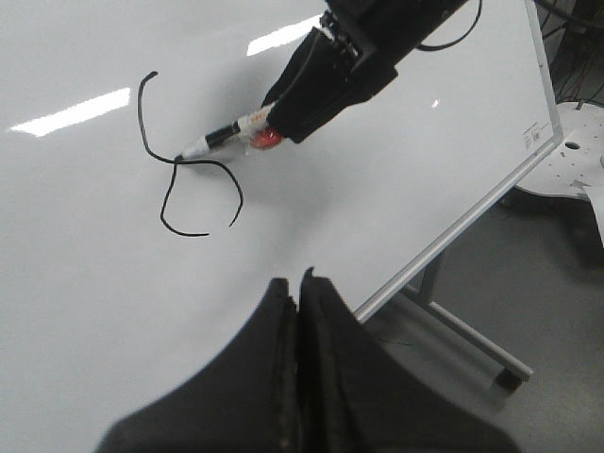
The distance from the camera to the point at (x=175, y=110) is 36.0 centimeters.
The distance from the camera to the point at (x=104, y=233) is 32.9 centimeters.
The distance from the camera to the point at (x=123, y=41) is 33.5 centimeters.
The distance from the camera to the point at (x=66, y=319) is 31.6 centimeters.
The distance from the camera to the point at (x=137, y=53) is 34.1 centimeters.
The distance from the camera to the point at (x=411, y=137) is 51.7 centimeters.
